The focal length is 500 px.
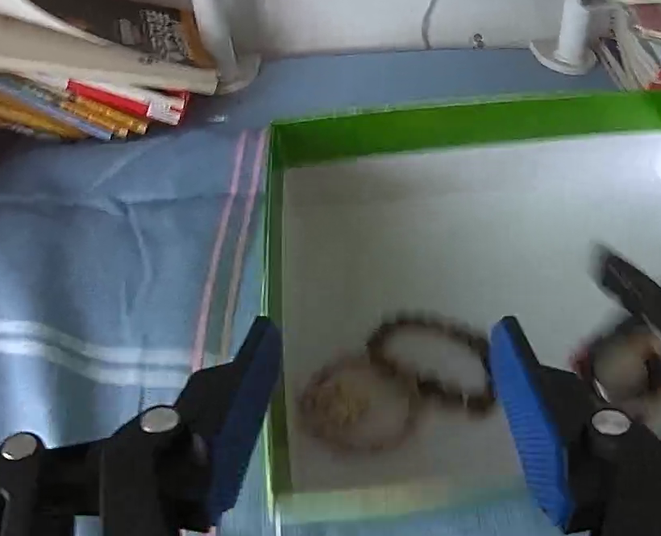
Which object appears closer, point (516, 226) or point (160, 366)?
point (160, 366)

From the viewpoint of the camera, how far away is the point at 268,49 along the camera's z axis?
0.489m

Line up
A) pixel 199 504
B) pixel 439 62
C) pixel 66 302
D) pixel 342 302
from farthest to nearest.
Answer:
pixel 439 62
pixel 66 302
pixel 342 302
pixel 199 504

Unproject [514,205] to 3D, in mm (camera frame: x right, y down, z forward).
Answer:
(117, -38, 299)

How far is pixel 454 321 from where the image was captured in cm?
25.4

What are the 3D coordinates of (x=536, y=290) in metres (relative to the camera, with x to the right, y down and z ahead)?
(0.114, 0.014, 0.260)

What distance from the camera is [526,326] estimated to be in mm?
247

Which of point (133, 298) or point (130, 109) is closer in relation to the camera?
point (133, 298)

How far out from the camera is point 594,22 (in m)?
0.381

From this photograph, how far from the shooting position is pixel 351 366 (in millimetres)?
241

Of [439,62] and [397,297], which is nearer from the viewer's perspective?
[397,297]

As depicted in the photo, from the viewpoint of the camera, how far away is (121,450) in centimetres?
7.2

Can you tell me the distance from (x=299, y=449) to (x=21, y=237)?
271 mm

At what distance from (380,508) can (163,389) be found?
0.494 feet

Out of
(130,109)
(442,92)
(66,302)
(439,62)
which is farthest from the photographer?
(439,62)

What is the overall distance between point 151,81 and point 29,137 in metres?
0.161

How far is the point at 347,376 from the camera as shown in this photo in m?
0.236

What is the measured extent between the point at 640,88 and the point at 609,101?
0.122m

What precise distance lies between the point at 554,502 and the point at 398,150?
241mm

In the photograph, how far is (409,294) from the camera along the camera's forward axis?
267mm

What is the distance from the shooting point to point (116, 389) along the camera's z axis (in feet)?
0.825

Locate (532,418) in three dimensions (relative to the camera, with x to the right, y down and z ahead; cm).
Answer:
(3.7, 2.9, 8.4)

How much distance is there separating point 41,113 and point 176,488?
413mm
